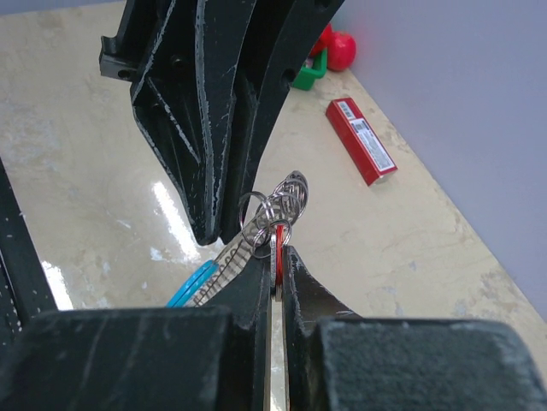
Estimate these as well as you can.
[request] I want to know how far pixel (x=58, y=26) is from pixel (x=466, y=312). Report lengths in inches.
[reply] 36.5 inches
[request] Depth estimate for pixel (x=58, y=26), please. Report lengths in inches.
[reply] 25.1 inches
[request] From where this photo was taken, how far away is pixel (x=466, y=312) (inches)?
[reply] 23.3 inches
[request] What is the depth value of pixel (x=335, y=245) (inches)?
[reply] 23.0 inches
[request] Say whether pixel (x=8, y=145) sits closer to the lens than pixel (x=258, y=381) does. Reply YES or NO.
[reply] NO
[request] I'd like the distance from the camera to pixel (x=259, y=35). Report lengths in inches.
[reply] 5.3 inches
[request] What depth does the camera see pixel (x=327, y=142) at (inches)?
[reply] 26.7 inches
[request] Pixel (x=335, y=245) is how far from pixel (x=258, y=381) (inches)?
[reply] 21.0 inches
